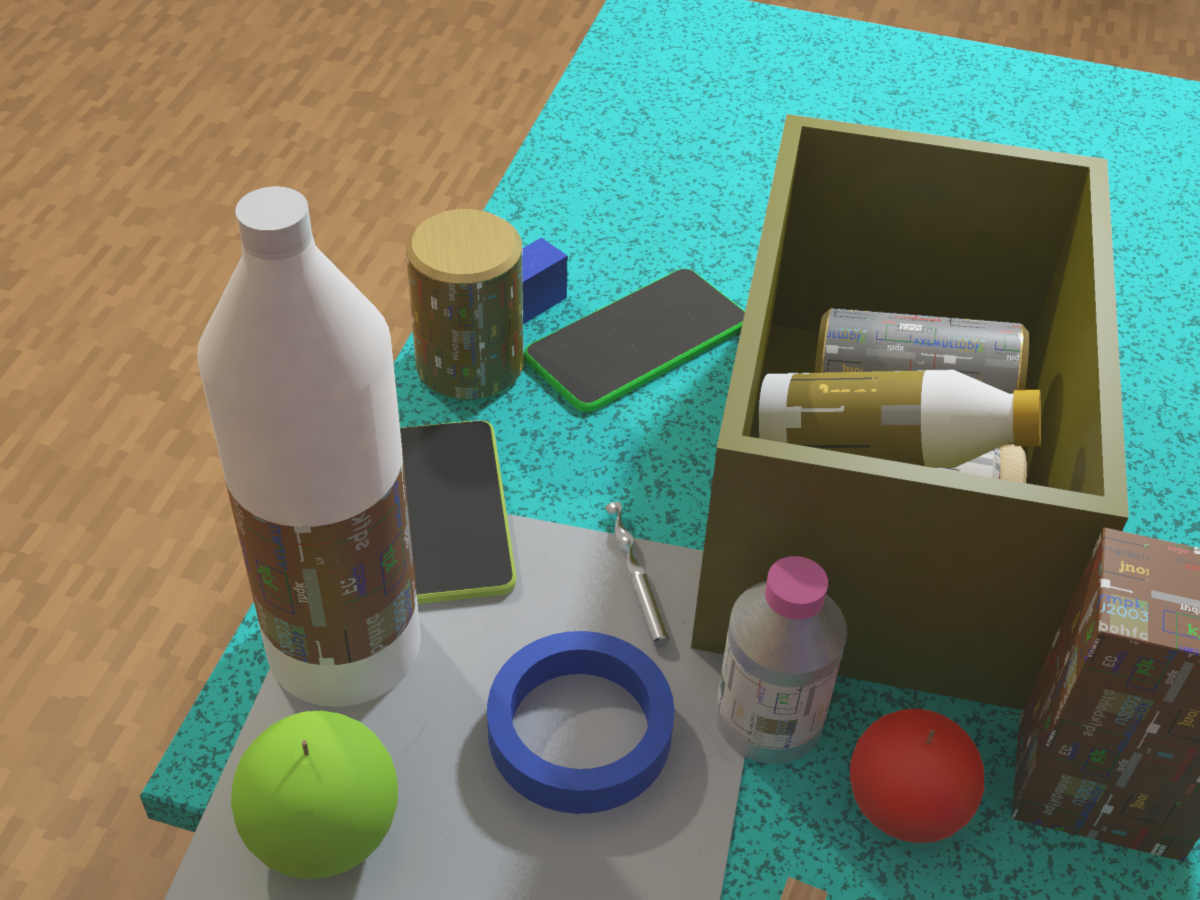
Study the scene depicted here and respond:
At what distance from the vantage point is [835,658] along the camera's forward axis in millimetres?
735

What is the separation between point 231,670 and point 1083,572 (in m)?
0.467

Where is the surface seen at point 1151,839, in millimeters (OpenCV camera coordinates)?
(287, 202, 753)

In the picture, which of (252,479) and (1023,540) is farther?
(1023,540)

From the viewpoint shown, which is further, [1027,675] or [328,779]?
[1027,675]

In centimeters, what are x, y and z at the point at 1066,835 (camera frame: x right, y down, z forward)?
(24.8, 20.5, 76.8)

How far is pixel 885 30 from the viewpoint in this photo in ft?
4.339

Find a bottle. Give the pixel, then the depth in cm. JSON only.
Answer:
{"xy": [898, 415], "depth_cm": 76.5}

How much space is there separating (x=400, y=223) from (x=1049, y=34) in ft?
4.550

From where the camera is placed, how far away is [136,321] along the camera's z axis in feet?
7.269

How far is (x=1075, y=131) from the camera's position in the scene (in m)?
1.220

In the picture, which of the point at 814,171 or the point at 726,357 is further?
the point at 726,357

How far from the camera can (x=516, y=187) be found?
114.3 cm

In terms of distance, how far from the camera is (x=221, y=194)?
2439 millimetres

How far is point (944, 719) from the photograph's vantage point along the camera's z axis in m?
0.748

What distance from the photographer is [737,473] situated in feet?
2.389

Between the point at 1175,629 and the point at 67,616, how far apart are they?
59.46 inches

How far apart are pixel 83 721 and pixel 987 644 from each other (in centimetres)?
127.4
